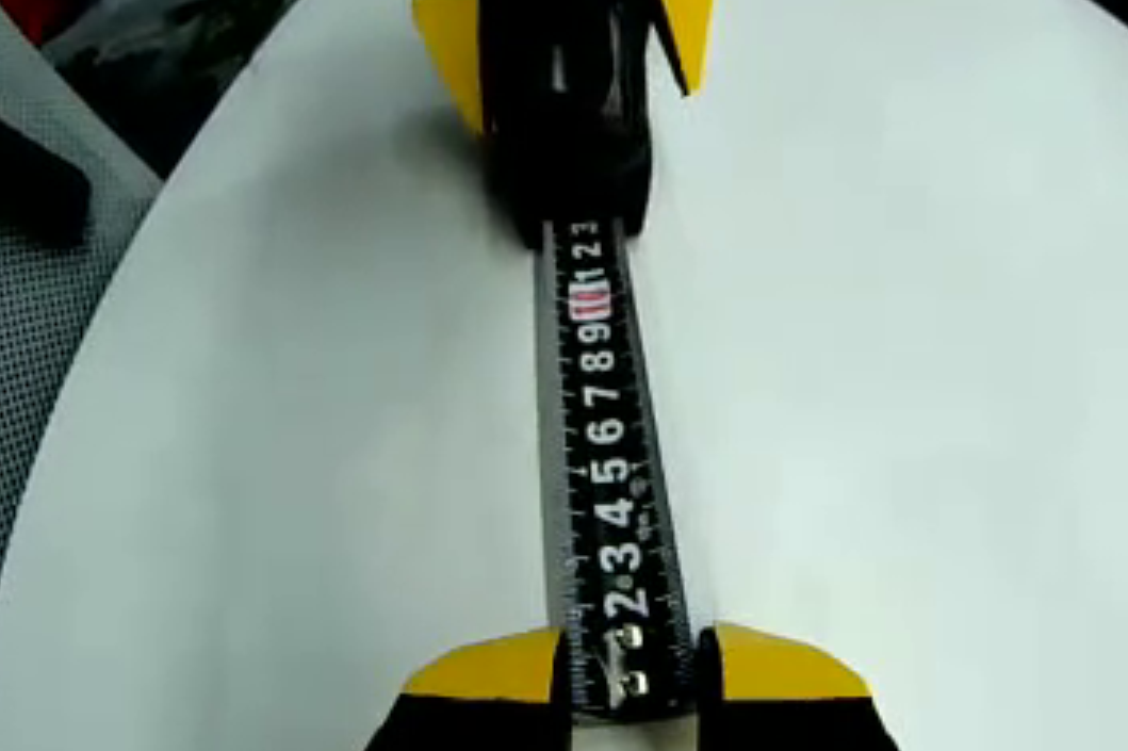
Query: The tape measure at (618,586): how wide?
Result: 0.026 m
